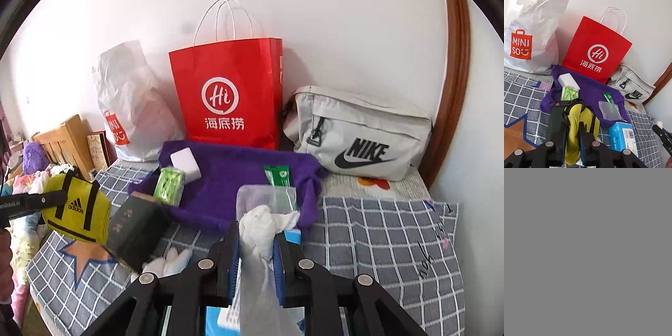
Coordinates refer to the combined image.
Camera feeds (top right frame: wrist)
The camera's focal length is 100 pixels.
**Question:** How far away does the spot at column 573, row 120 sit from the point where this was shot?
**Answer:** 10.7 cm, roughly.

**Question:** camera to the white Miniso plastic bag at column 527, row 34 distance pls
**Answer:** Roughly 23.0 cm from the viewpoint.

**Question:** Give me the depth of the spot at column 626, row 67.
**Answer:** Approximately 48.0 cm.

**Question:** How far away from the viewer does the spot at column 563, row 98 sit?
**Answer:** Estimated at 30.1 cm.

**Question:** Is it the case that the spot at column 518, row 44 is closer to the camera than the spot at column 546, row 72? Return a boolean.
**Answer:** True

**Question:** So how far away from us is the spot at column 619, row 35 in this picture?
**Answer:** Approximately 35.5 cm.

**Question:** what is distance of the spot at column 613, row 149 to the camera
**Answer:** It's roughly 27.4 cm from the lens.

